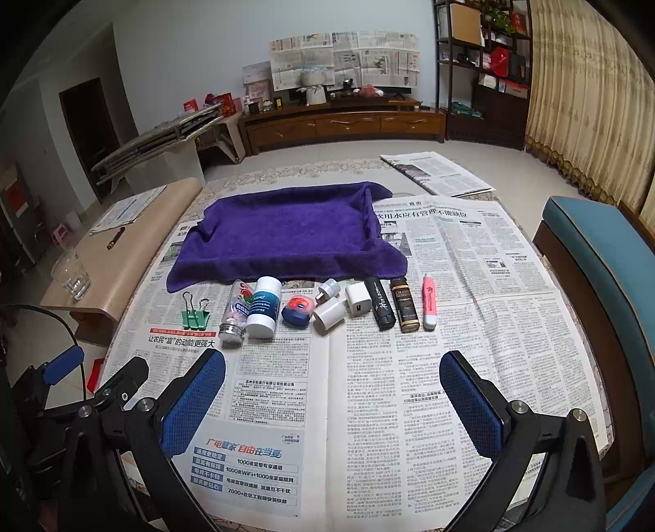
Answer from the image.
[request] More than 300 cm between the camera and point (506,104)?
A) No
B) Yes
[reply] A)
